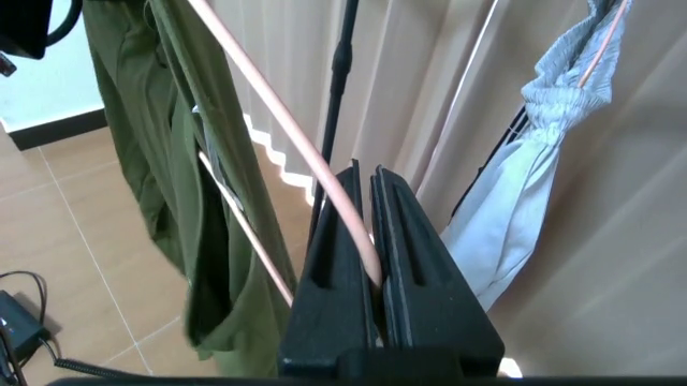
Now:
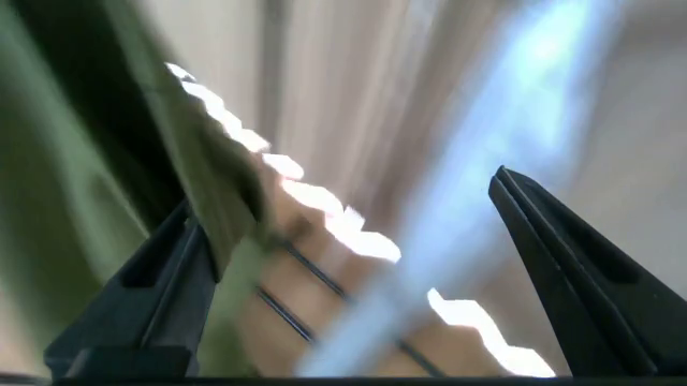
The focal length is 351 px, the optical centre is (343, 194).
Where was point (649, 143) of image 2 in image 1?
[669, 217]
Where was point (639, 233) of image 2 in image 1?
[667, 301]
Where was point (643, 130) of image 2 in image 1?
[661, 206]
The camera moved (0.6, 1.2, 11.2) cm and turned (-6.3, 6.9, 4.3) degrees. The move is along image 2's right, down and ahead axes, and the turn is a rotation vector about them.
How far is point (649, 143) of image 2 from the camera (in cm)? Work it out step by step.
Same point in image 1: (669, 217)
Lens distortion: small
With the camera's turn undone = (669, 217) rotated by (6.3, -6.9, -4.3) degrees = (598, 157)
Shift in x = 598 − 649 = -51 px
Pixels from centre = 598 − 343 = 255 px
Depth = (focal length × move right − pixels from centre × move ahead) / shift = (351 × 0.6 − 255 × 11.2) / (-51) = (210.6 − 2856) / (-51) = -2645.4 / (-51) = 51.9 cm
